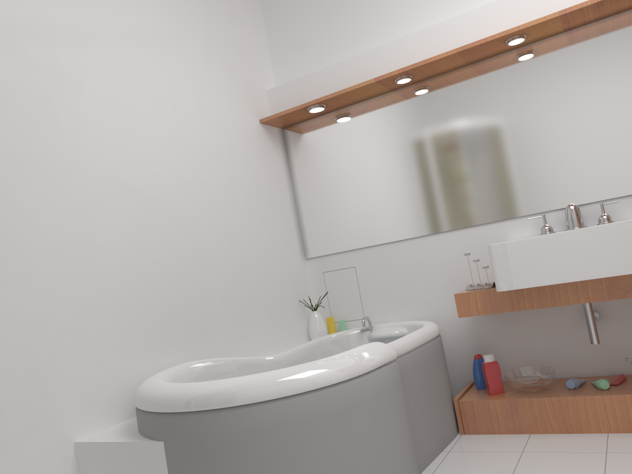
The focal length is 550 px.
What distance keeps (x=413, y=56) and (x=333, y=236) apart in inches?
46.4

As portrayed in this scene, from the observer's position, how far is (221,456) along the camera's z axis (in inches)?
65.2

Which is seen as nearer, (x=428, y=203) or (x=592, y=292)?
(x=592, y=292)

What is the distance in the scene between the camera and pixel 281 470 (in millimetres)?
1640

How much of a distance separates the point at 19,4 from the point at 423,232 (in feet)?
7.42

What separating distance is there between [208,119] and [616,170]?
2.12 m

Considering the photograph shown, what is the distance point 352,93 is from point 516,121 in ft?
3.02

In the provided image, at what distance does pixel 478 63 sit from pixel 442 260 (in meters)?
1.12

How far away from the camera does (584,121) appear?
2.78 meters

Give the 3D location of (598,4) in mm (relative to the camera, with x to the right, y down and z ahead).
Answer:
(1306, -1075, 2532)

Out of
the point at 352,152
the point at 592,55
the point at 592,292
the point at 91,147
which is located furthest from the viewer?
the point at 352,152

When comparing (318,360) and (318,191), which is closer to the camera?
(318,360)

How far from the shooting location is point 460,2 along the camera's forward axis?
10.1 feet

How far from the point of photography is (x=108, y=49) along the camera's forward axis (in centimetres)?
247

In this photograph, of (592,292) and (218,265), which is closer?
(592,292)

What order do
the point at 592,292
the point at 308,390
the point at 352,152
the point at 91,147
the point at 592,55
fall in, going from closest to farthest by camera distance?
1. the point at 308,390
2. the point at 91,147
3. the point at 592,292
4. the point at 592,55
5. the point at 352,152

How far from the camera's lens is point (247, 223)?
313cm

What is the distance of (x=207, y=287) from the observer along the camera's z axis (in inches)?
108

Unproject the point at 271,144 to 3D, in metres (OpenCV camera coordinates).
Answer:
(-0.28, -0.60, 3.52)

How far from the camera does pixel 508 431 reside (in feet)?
8.74

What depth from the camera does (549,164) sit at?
9.39ft

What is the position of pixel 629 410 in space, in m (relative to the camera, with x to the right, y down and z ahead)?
(1.38, 0.76, 2.41)

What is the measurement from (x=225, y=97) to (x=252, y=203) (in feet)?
2.08
